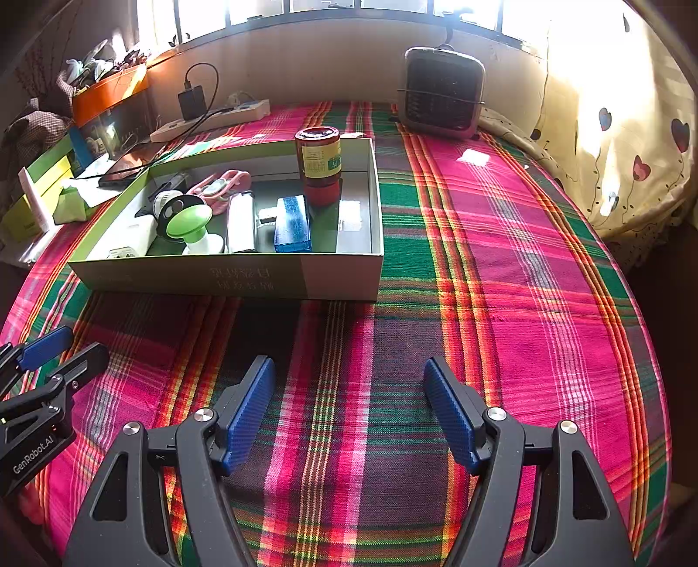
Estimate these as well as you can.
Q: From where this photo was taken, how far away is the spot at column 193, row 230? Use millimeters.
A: approx. 140 millimeters
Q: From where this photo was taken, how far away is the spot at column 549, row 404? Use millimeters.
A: approx. 104 millimeters
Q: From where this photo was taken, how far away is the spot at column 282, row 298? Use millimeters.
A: approx. 147 millimeters
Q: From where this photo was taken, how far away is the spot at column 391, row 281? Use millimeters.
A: approx. 156 millimeters
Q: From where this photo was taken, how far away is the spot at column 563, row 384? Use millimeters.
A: approx. 110 millimeters
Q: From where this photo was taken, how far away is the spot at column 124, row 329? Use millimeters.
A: approx. 133 millimeters
